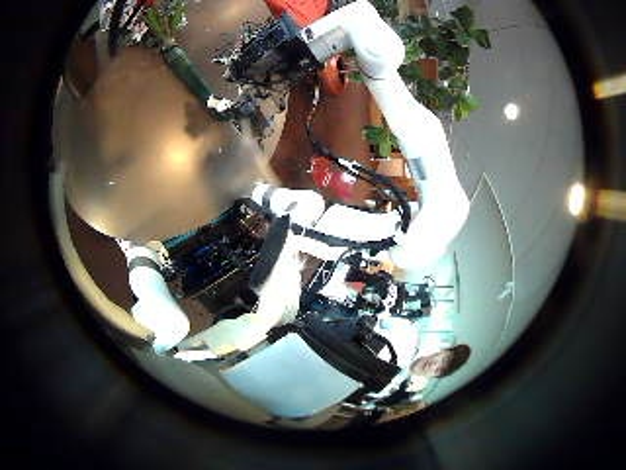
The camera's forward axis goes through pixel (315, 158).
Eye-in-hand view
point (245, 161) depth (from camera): 45.5 centimetres
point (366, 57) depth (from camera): 18.6 centimetres
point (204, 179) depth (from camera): 33.7 centimetres
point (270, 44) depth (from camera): 18.2 centimetres
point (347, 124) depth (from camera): 355.0 centimetres
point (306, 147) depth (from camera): 211.5 centimetres
